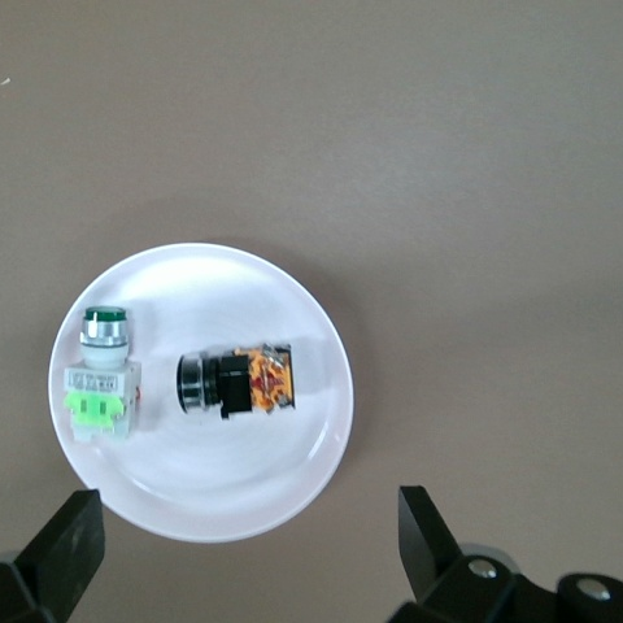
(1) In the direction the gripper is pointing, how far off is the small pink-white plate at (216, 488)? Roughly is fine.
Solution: Roughly 16 centimetres
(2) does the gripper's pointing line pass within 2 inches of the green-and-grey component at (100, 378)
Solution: No
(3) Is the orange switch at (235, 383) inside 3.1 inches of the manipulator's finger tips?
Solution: No
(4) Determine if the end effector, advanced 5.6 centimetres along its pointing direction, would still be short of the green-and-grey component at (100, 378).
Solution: Yes
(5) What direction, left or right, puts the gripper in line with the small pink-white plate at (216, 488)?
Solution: Left
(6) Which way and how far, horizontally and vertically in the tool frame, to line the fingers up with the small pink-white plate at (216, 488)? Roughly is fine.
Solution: Left by 3 centimetres, then down by 7 centimetres
